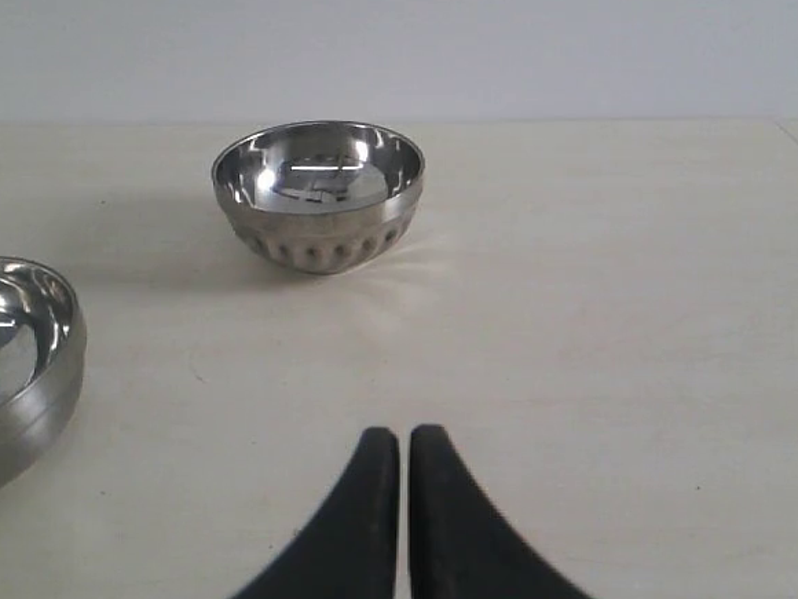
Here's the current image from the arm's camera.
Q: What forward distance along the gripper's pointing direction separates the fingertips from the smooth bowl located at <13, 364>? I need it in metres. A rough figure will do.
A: 0.23 m
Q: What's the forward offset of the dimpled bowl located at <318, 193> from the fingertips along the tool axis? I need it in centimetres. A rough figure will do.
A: 36 cm
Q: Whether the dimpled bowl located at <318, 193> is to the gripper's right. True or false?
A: false
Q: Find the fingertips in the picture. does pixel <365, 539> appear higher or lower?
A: lower
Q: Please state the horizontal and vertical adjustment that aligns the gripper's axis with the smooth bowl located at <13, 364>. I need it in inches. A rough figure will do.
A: left 8 in, then down 4 in
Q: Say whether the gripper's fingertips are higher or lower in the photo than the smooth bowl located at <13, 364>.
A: lower
